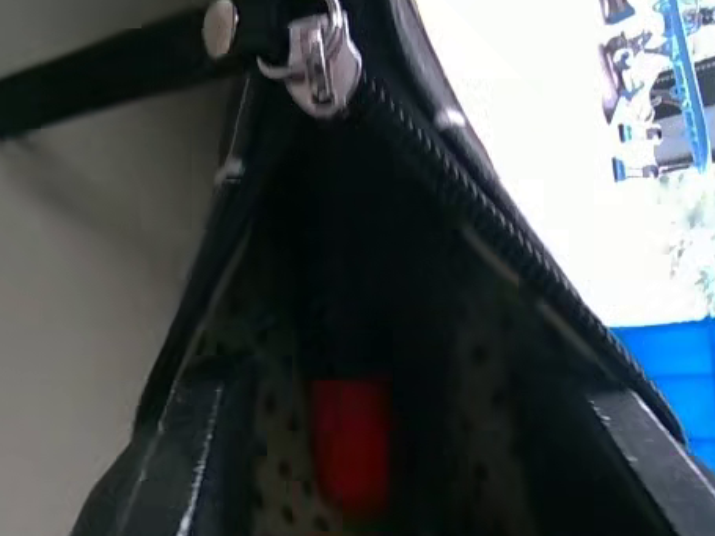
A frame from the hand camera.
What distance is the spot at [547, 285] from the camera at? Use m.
roughly 0.071 meters

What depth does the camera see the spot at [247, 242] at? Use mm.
roughly 81 millimeters

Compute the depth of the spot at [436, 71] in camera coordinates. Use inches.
roughly 3.0 inches

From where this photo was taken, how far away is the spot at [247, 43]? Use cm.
roughly 7.5 centimeters

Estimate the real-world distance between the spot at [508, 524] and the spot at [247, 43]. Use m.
roughly 0.071 meters

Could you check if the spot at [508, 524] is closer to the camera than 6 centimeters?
no

